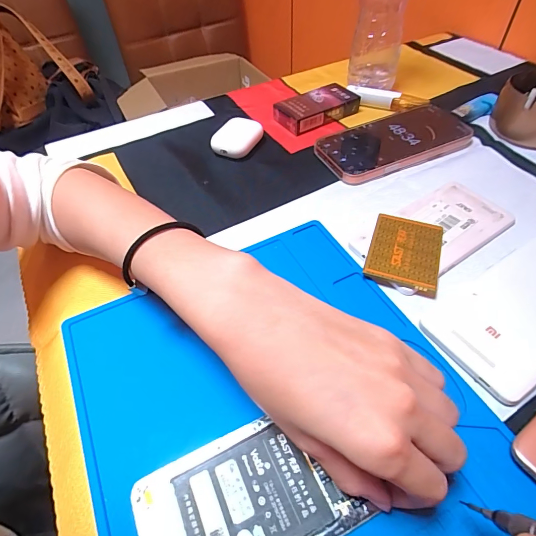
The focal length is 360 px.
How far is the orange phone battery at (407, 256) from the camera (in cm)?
30.1
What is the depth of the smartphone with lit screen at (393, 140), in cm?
40.5
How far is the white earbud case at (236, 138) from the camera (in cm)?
41.4
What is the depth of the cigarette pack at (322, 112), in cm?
45.5
